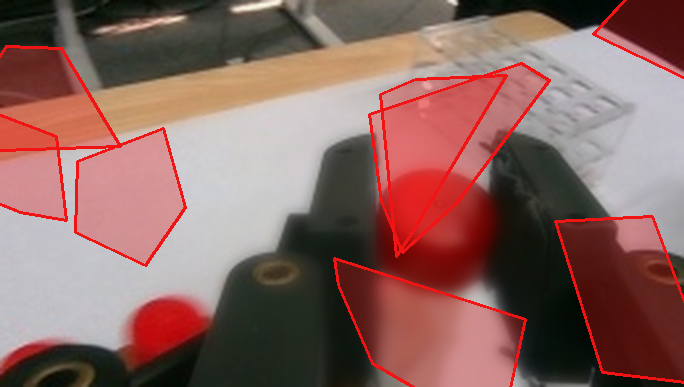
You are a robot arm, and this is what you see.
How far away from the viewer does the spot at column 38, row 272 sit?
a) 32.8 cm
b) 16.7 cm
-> a) 32.8 cm
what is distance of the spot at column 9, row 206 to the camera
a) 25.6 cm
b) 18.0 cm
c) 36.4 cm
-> c) 36.4 cm
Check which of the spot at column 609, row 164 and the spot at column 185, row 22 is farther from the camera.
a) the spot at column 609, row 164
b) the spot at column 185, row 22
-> b) the spot at column 185, row 22
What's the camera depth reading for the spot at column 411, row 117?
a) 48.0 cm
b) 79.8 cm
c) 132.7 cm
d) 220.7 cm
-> a) 48.0 cm
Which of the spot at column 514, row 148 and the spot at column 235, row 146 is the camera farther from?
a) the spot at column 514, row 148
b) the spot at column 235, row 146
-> b) the spot at column 235, row 146
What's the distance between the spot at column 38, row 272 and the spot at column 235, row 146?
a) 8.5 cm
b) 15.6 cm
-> b) 15.6 cm
